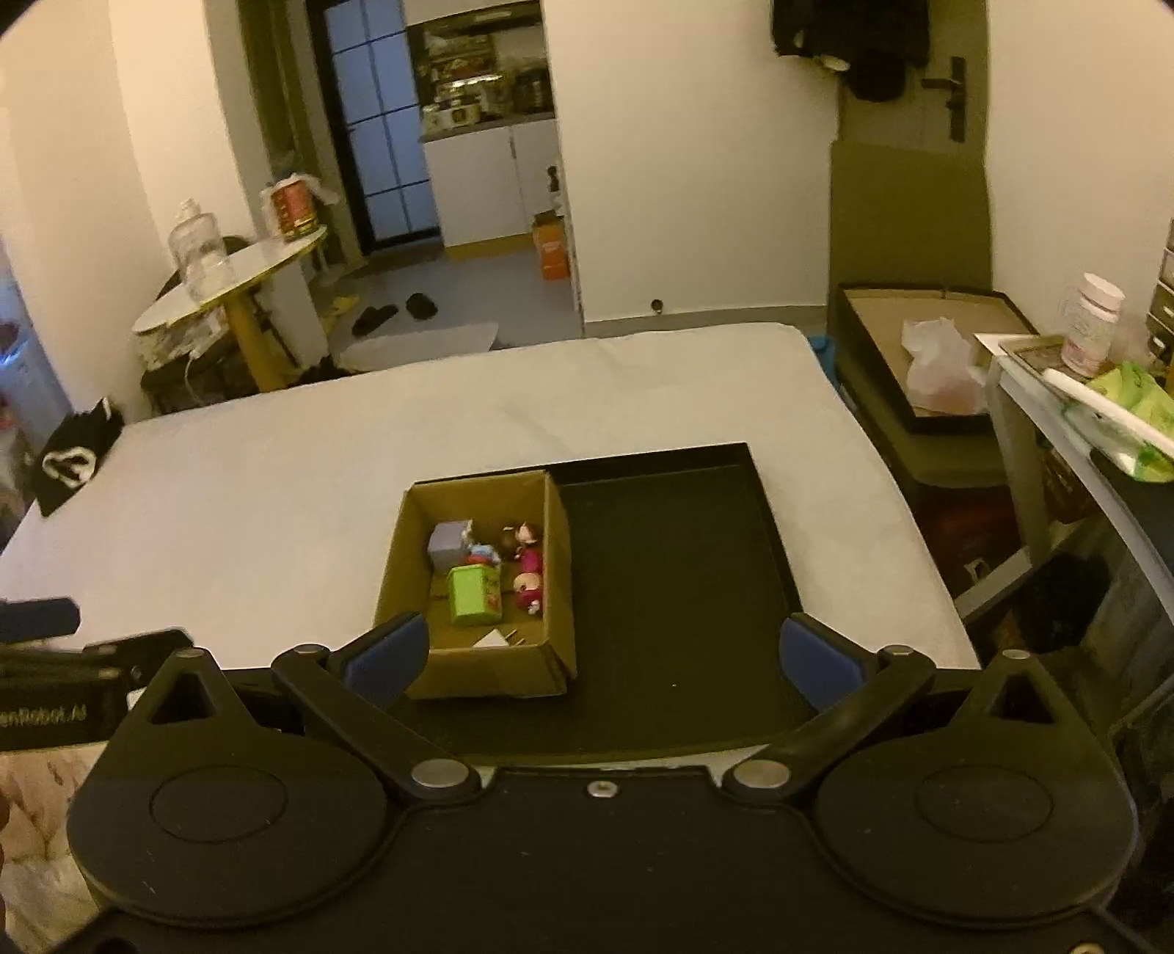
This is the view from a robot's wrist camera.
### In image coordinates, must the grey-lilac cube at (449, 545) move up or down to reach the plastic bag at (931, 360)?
up

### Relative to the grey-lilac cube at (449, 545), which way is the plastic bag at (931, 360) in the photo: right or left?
right

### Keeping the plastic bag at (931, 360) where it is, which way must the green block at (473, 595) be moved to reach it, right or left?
right

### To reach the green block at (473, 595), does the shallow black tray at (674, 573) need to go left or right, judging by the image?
left

